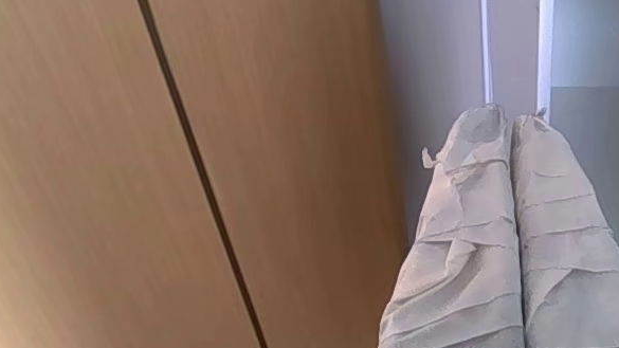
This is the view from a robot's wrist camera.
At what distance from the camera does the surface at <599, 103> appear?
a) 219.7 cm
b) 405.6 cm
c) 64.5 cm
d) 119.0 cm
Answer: d) 119.0 cm
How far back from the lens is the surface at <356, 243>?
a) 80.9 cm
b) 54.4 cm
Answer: b) 54.4 cm
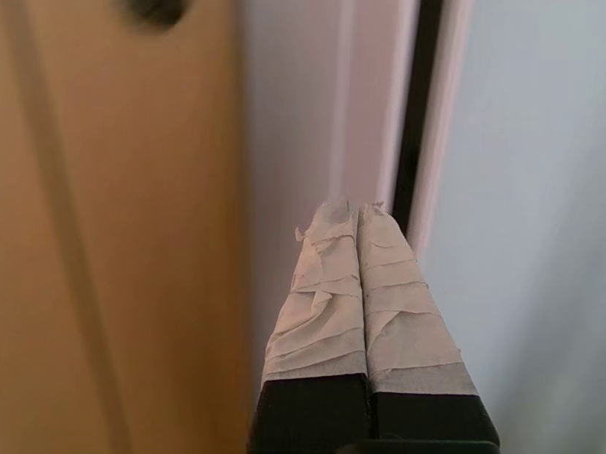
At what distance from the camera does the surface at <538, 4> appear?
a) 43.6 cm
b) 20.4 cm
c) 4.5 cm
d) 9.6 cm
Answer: a) 43.6 cm
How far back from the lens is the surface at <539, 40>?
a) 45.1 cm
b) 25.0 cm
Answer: a) 45.1 cm
